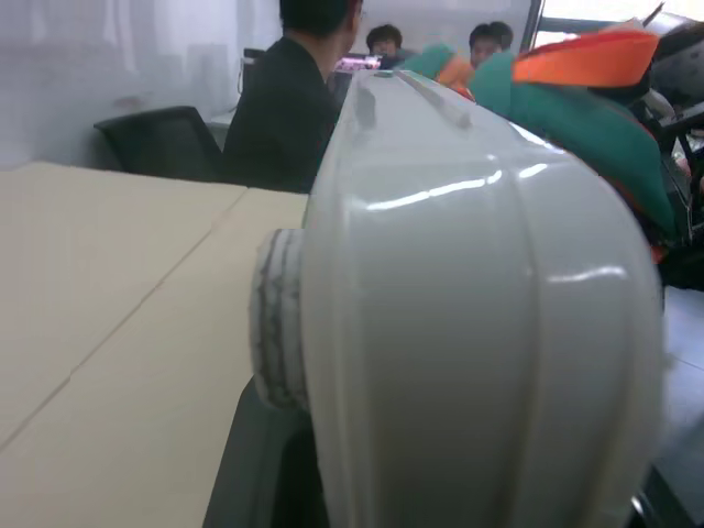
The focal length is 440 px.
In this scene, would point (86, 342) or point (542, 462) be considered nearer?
point (542, 462)

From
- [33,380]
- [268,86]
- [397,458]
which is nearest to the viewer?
[397,458]

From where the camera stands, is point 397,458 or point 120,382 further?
point 120,382

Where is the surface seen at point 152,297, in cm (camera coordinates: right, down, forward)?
(-20.4, 3.2, 44.3)

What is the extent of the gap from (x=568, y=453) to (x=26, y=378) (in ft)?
1.305

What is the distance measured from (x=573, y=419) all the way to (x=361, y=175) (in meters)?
0.043

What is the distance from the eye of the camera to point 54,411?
12.10 inches

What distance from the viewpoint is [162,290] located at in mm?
455

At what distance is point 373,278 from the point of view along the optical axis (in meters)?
0.054

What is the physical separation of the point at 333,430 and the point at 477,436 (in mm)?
18

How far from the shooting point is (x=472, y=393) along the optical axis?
5.3 cm

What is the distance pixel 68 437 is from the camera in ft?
0.956

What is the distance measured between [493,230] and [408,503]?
0.119 feet

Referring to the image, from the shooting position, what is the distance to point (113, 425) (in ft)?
0.999

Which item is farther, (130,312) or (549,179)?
(130,312)

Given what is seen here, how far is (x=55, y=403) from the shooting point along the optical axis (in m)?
0.314

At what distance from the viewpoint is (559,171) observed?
2.54 inches

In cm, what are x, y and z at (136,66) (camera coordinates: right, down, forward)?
(-49.8, -46.4, 99.4)

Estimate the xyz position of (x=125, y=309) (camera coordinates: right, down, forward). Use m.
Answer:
(-0.220, 0.042, 0.420)

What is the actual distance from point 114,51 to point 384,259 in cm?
111.1

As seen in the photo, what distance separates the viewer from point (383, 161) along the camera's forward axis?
67 mm

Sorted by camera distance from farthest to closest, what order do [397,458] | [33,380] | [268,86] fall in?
[268,86]
[33,380]
[397,458]
